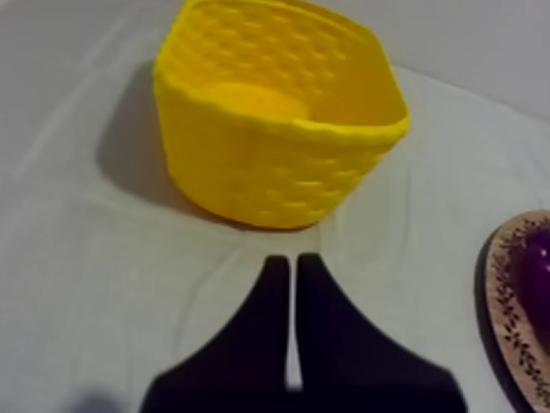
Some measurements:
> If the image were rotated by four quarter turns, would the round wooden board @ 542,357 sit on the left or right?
right
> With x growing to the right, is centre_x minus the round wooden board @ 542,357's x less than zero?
yes
